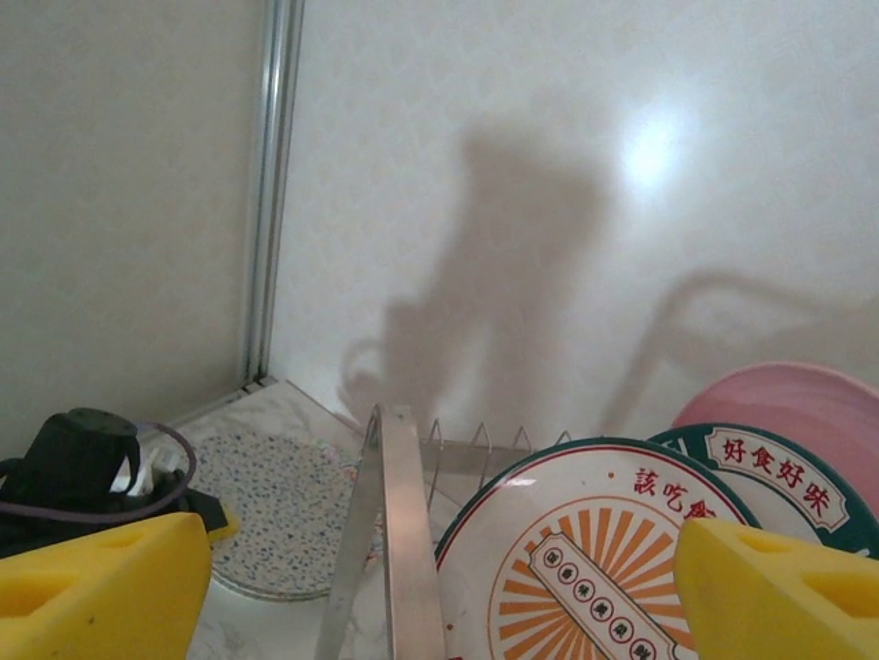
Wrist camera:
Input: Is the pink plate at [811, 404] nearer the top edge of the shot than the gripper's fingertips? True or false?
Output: true
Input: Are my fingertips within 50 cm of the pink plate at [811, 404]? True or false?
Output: true
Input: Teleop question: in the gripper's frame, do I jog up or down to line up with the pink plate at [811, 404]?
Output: down
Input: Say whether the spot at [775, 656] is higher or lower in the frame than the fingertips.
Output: lower
